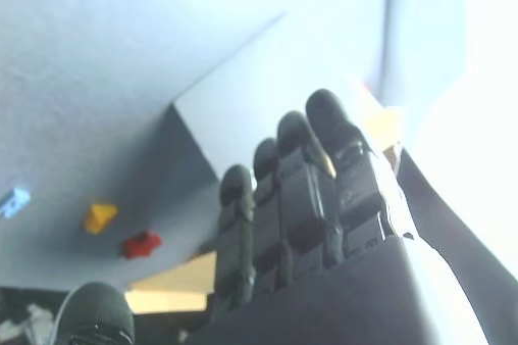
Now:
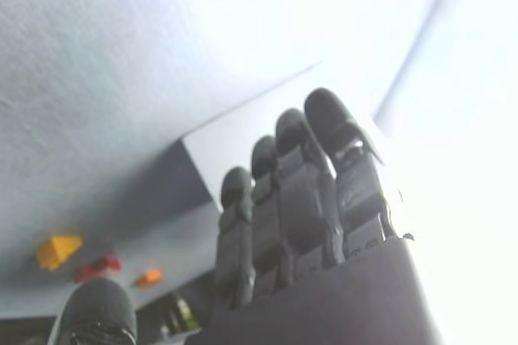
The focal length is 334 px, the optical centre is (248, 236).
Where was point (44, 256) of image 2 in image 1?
[87, 223]
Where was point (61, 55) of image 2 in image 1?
[51, 32]
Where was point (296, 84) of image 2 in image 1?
[265, 36]
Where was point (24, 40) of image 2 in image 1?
[23, 23]
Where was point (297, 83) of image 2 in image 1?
[266, 35]
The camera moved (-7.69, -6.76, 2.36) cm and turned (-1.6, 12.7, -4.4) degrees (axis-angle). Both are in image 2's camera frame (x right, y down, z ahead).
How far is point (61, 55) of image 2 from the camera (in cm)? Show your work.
In image 1: (51, 32)
Lens distortion: small
With the camera's turn undone = (51, 32) rotated by (1.6, -12.7, 4.4) degrees = (-50, -40)
Disparity in x = -50 − 61 = -111 px
Pixels from centre = -50 − 248 = -298 px
Depth = (focal length × move right − pixels from centre × move ahead) / disparity = (334 × (-7.69) − (-298) × 2.36) / (-111) = (-2568.46 − (-703.28)) / (-111) = -1865.18 / (-111) = 16.8 cm
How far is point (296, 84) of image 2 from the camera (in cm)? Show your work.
In image 1: (265, 36)
Lens distortion: small
With the camera's turn undone = (265, 36) rotated by (1.6, -12.7, 4.4) degrees = (206, 20)
Disparity in x = 206 − 296 = -90 px
Pixels from centre = 206 − 248 = -42 px
Depth = (focal length × move right − pixels from centre × move ahead) / disparity = (334 × (-7.69) − (-42) × 2.36) / (-90) = (-2568.46 − (-99.12)) / (-90) = -2469.34 / (-90) = 27.4 cm
